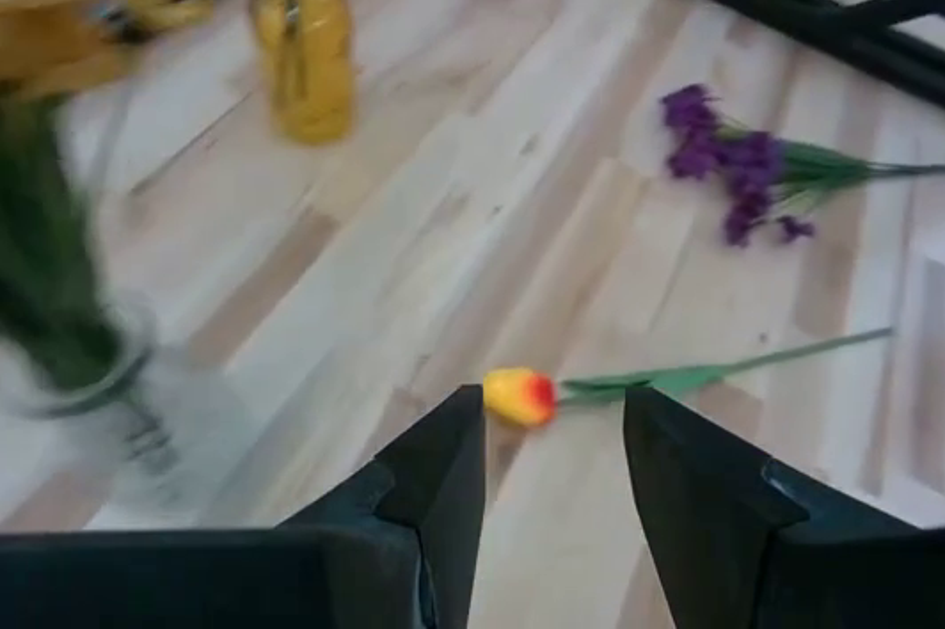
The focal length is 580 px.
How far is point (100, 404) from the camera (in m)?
0.227
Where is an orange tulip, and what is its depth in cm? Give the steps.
Position in the image: (519, 395)
Opposite edges: (519, 368), (519, 423)
Span in the image = 423 - 368 = 55 px
Physical span ~ 3.2 cm
Distance = focal length * physical span / span in the image = 580 * 3.2 / 55 = 33.7 cm
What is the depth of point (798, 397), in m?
0.399
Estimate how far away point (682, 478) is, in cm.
7.9
